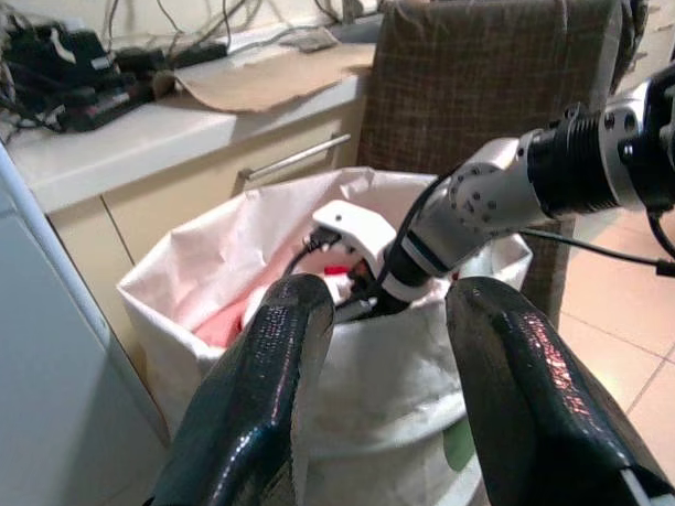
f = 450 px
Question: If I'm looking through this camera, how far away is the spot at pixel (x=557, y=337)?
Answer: Roughly 6.9 cm from the viewpoint.

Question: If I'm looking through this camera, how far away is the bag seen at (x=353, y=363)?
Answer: Roughly 33.7 cm from the viewpoint.

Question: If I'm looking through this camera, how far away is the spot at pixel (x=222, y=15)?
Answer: Roughly 103.4 cm from the viewpoint.

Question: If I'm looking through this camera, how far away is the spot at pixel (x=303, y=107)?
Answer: Roughly 70.8 cm from the viewpoint.

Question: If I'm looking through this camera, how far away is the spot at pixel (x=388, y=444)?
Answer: Roughly 36.5 cm from the viewpoint.

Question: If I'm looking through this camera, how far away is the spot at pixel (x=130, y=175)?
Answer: Roughly 54.2 cm from the viewpoint.

